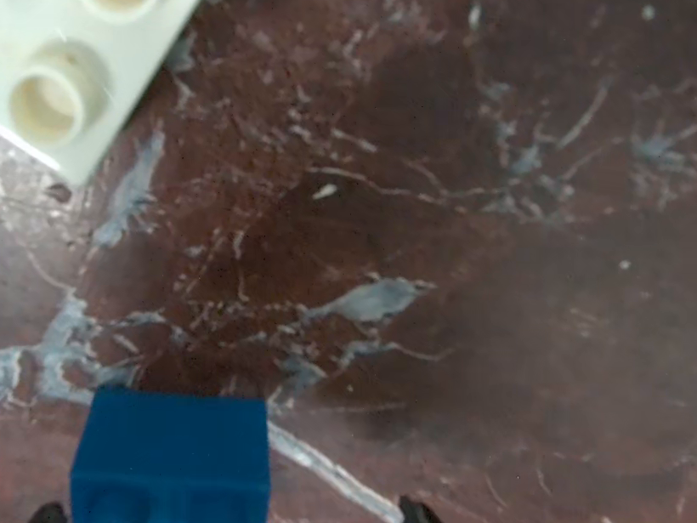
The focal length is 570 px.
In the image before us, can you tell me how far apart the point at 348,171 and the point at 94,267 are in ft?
0.147

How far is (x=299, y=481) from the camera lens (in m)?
0.120

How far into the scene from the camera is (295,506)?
4.83 inches

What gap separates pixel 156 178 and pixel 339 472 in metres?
0.067

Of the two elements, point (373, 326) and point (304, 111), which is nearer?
point (304, 111)

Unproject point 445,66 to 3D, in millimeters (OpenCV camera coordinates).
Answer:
(13, -27, 86)

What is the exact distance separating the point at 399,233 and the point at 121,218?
4.6 cm

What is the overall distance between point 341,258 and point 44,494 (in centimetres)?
7.7

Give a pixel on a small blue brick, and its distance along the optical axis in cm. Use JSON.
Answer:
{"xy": [169, 517], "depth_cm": 9.2}

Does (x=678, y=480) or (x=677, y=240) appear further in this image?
(x=678, y=480)

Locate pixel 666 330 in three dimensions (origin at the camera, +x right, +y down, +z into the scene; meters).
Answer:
(0.054, 0.010, 0.115)

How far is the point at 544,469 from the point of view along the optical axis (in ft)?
0.417

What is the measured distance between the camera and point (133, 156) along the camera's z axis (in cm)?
8.3

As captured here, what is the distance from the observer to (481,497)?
128 millimetres

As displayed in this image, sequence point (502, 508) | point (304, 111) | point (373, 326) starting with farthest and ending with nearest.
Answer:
point (502, 508) > point (373, 326) > point (304, 111)

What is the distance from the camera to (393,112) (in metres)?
0.088

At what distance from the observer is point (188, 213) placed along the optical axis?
0.292ft

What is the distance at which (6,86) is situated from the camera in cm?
5.8
